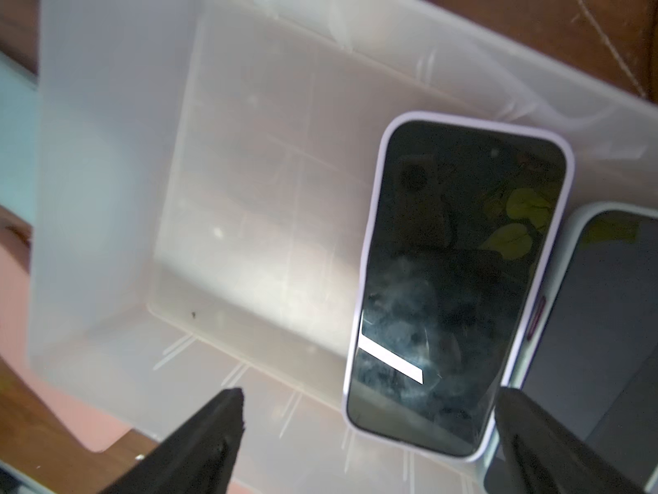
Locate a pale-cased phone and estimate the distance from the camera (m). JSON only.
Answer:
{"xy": [635, 334], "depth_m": 0.109}

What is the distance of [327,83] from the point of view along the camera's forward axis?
0.432 ft

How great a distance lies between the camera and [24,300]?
0.200m

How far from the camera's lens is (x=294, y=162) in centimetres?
14.5

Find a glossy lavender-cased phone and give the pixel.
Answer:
(455, 278)

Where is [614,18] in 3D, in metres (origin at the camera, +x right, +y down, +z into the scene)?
(0.115, -0.086, 0.102)

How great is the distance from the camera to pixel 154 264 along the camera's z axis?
177 millimetres

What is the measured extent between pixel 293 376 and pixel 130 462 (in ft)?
0.503

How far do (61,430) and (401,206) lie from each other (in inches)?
11.58

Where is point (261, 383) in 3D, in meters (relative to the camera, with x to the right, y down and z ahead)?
(-0.041, 0.078, 0.174)

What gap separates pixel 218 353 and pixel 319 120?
0.142 meters

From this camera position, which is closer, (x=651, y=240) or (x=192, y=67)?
(x=651, y=240)

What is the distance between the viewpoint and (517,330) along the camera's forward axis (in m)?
0.117

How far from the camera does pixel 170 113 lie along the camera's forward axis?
0.151 metres

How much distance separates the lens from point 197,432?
85 mm

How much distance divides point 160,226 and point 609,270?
227 mm

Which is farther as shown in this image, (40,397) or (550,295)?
(40,397)

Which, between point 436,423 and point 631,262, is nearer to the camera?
point 631,262

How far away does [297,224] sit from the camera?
0.495 ft
